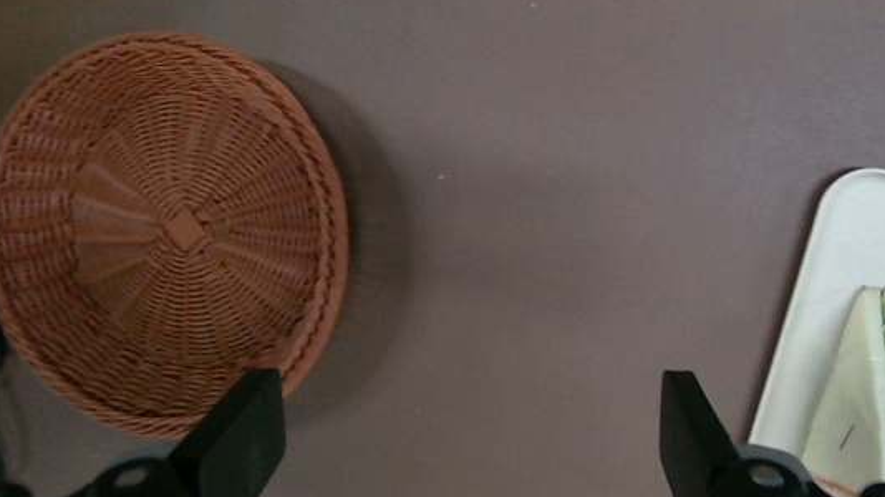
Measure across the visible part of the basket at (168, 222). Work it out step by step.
Physical span ~ 28.8 cm
Edge pixels: (169, 33), (169, 436)
Apparent span = 436 - 33 = 403 px
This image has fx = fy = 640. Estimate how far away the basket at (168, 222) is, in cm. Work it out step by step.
Distance = focal length * physical span / apparent span = 640 * 28.8 / 403 = 45.7 cm
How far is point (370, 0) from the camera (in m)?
0.48
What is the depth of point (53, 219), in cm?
50.4
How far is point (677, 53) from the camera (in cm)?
45.0
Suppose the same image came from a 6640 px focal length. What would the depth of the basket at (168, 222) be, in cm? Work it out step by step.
Distance = focal length * physical span / apparent span = 6640 * 28.8 / 403 = 474.5 cm
